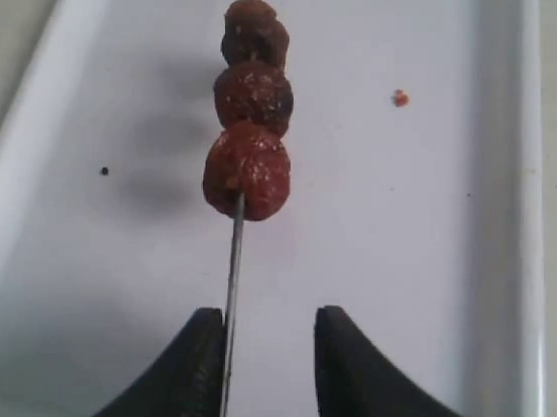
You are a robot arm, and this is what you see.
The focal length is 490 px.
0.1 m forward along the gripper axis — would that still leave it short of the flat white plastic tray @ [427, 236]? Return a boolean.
false
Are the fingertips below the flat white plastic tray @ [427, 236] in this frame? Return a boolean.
true
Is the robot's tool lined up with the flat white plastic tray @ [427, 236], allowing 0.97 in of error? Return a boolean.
false
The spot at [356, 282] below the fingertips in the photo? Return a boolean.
false
